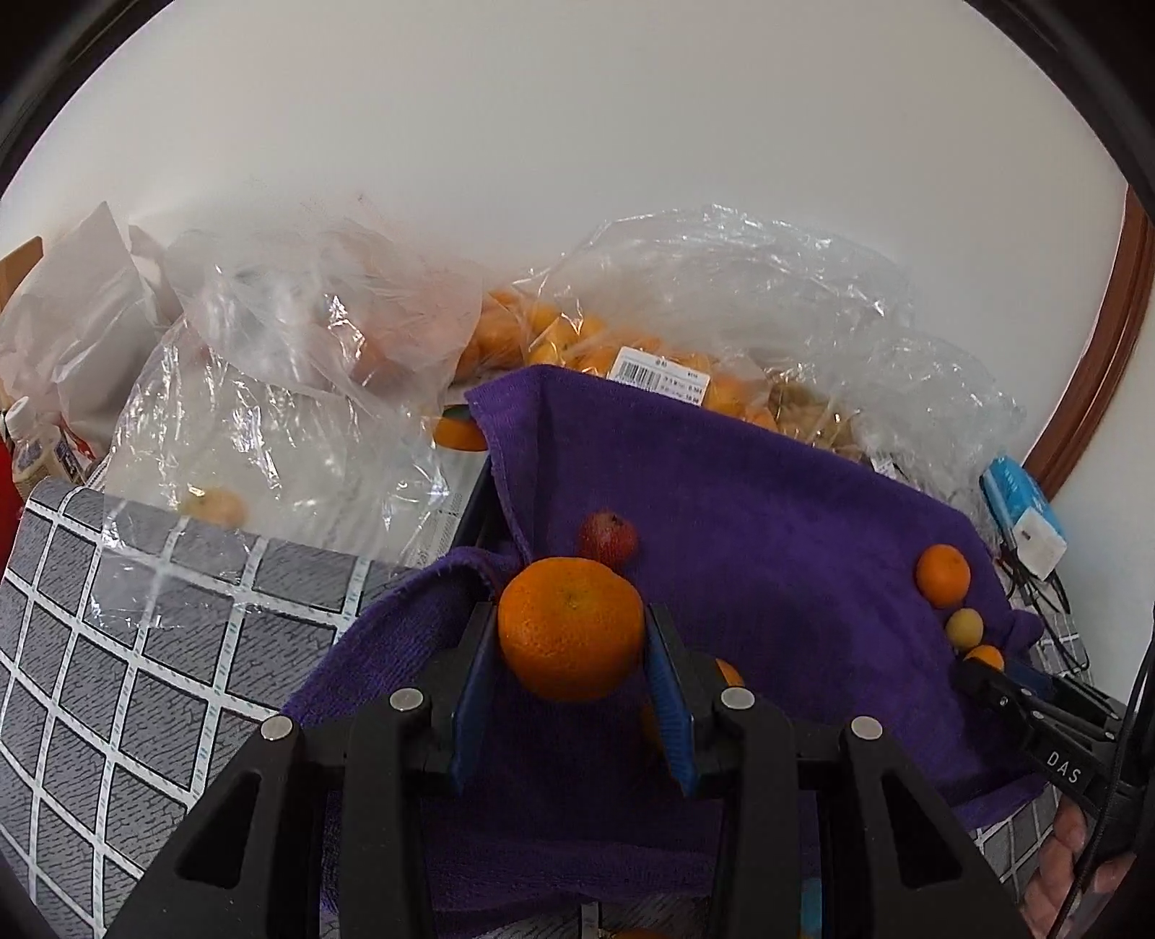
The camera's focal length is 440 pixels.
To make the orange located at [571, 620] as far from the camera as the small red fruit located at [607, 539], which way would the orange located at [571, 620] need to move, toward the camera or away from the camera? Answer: away from the camera
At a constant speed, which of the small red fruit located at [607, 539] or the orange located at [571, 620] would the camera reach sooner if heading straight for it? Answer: the orange
